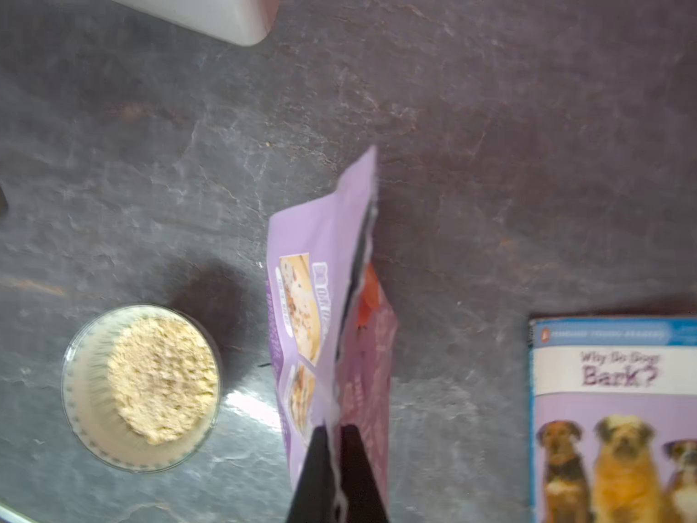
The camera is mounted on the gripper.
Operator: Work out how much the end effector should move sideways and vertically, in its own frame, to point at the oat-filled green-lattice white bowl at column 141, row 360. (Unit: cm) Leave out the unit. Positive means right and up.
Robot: -14.9, -7.7
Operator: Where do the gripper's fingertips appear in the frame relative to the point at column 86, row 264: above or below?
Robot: below
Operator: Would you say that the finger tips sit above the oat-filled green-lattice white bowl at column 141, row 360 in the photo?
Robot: no
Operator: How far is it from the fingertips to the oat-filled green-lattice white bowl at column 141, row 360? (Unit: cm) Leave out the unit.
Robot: 20.5
